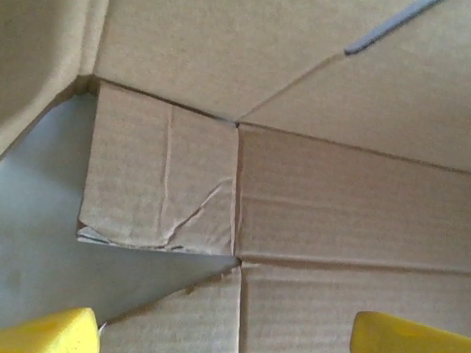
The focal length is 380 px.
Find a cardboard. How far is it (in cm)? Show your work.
Pixel: (160, 189)
Edge pixels: (89, 161), (234, 185)
Size in pixels = sqrt((234 - 89)^2 + (185 - 161)^2) = 147 px
Physical size ≈ 4.7 cm
Distance = focal length * physical size / size in pixels = 380 * 4.7 / 147 = 12.1 cm
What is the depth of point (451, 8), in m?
0.07
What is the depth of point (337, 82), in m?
0.10
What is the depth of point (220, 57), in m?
0.10
